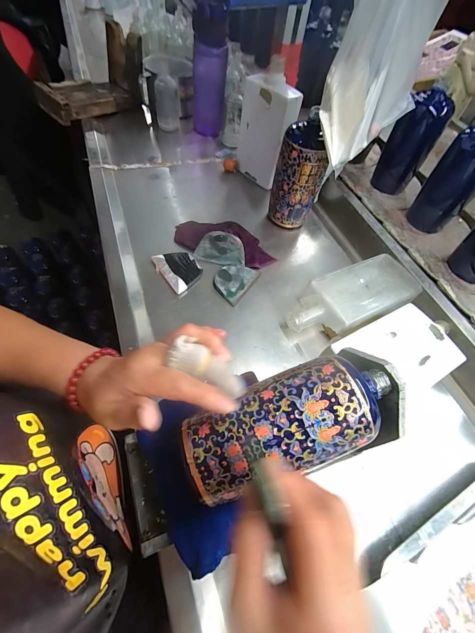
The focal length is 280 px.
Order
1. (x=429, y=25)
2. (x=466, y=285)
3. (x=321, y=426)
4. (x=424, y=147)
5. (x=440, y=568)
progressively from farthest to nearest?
1. (x=424, y=147)
2. (x=466, y=285)
3. (x=429, y=25)
4. (x=440, y=568)
5. (x=321, y=426)

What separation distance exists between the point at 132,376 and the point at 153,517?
0.513 ft

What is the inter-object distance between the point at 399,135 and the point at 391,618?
0.705 metres

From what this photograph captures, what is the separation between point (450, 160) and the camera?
479 millimetres

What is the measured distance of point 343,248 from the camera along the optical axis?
56.0 cm

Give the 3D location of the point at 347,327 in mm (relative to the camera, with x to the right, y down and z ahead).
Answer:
(154, 15, 394)

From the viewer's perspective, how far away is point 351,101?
1.213ft

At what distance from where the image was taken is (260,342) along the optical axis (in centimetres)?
40.7

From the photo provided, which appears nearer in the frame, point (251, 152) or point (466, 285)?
point (466, 285)

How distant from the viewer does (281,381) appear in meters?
0.248

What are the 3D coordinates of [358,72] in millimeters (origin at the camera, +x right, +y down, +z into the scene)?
(151, -304, 352)

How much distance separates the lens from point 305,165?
0.445 metres

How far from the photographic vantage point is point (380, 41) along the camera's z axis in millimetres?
326

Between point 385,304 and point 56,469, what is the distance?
1.432 feet

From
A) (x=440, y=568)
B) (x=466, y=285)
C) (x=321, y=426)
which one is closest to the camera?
(x=321, y=426)

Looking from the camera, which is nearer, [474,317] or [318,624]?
[318,624]

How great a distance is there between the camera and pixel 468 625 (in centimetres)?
26.3

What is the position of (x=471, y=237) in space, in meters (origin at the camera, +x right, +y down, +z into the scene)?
(0.396, -0.133, 0.477)

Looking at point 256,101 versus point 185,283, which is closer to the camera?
point 185,283

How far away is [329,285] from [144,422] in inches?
12.87

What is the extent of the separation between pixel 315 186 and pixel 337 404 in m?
0.389

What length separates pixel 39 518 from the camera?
0.186m

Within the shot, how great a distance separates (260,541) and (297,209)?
1.626 feet
